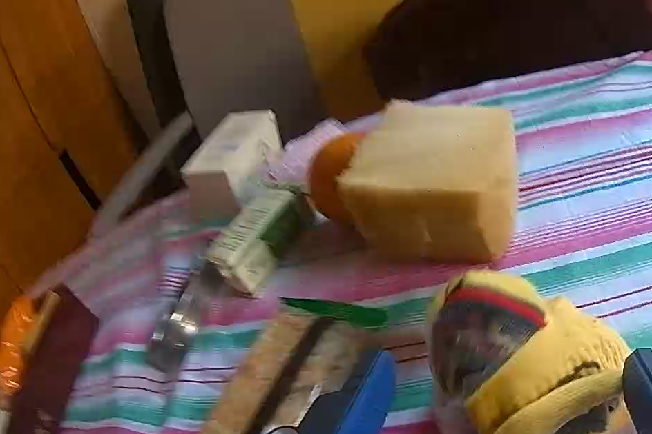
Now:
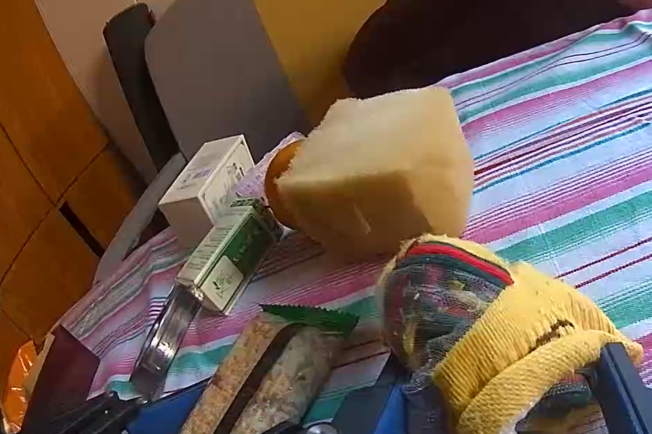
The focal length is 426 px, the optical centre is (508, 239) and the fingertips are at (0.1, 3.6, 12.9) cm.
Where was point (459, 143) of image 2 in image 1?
[515, 164]
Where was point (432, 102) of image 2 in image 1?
[497, 122]
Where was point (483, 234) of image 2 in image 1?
[528, 252]
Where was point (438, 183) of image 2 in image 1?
[499, 204]
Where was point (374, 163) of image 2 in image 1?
[444, 178]
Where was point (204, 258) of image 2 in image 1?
[237, 239]
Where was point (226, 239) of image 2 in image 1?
[262, 223]
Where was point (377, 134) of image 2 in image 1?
[444, 147]
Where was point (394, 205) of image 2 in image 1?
[458, 221]
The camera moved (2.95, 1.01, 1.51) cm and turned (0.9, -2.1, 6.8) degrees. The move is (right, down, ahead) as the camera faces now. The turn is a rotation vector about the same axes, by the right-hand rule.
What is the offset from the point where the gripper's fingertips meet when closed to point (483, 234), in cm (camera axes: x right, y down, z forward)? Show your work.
Match in image 1: (528, 252)
Lens distortion: small
With the camera's turn undone = (528, 252) rotated by (-0.9, 2.1, -6.8) degrees = (545, 255)
Shift in x = 545 − 483 = 62 px
Pixels from centre = 545 − 508 = 37 px
Depth = (focal length × move right − pixels from centre × move ahead) / shift = (426 × 2.95 − 37 × 1.51) / 62 = (1256.7 − 55.87) / 62 = 1200.83 / 62 = 19.4 cm
Right of the camera = (x − centre x) × depth / focal length = (483 − 508) × 19.4 / 426 = -1.1 cm
Down from the camera = (y − centre y) × depth / focal length = (234 − 239) × 19.4 / 426 = -0.2 cm
Offset = (right, down, depth) − fingertips = (-1.1, -0.2, 19.4) − (0.1, 3.6, 12.9) = (-1.2, -3.8, 6.5) cm
Is that point where the fingertips would close? no
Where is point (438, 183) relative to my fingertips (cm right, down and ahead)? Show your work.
Match in image 1: (499, 204)
Lens distortion: small
With the camera's turn undone = (499, 204) rotated by (-0.9, 2.1, -6.8) degrees = (511, 211)
Shift in x = 511 − 438 = 73 px
Pixels from centre = 511 − 508 = 3 px
Depth = (focal length × move right − pixels from centre × move ahead) / shift = (426 × 2.95 − 3 × 1.51) / 73 = (1256.7 − 4.53) / 73 = 1252.17 / 73 = 17.2 cm
Right of the camera = (x − centre x) × depth / focal length = (438 − 508) × 17.2 / 426 = -2.8 cm
Down from the camera = (y − centre y) × depth / focal length = (183 − 239) × 17.2 / 426 = -2.3 cm
Offset = (right, down, depth) − fingertips = (-2.8, -2.3, 17.2) − (0.1, 3.6, 12.9) = (-2.9, -5.9, 4.3) cm
Is that point where the fingertips would close? no
